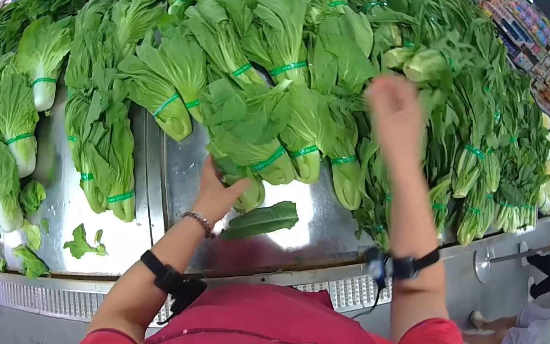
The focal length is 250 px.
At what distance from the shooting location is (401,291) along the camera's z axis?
316 mm

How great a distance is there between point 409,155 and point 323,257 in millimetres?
342

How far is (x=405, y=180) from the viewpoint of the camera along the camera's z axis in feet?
0.969

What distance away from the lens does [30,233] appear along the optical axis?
434 millimetres

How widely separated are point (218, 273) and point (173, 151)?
0.938 ft

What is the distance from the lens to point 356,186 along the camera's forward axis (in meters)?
0.502

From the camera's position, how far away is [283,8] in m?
0.433

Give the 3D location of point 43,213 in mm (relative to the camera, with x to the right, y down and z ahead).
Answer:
(-607, 80, 455)

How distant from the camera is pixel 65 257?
1.480 feet

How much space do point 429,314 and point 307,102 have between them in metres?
0.405

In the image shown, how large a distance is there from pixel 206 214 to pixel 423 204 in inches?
12.48

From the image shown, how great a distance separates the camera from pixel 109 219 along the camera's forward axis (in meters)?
0.475

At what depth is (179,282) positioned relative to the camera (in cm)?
33.1

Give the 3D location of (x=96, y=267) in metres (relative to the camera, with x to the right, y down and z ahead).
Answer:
(-0.418, 0.208, 0.456)

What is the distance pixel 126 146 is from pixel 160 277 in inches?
10.01

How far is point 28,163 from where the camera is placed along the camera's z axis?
1.380ft

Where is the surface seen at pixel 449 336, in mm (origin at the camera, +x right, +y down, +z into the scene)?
(212, 176, 196)

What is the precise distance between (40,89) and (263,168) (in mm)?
625
